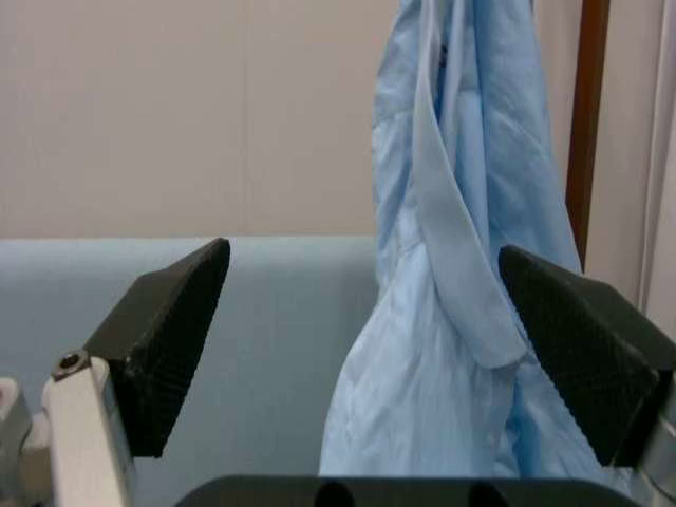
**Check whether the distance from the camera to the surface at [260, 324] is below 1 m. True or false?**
True

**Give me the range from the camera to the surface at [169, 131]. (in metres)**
0.665 m

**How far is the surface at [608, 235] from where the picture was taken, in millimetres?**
937 mm

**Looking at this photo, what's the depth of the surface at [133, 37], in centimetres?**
62.5 cm

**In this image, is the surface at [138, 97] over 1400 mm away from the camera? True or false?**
False

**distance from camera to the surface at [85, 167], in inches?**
24.8 in

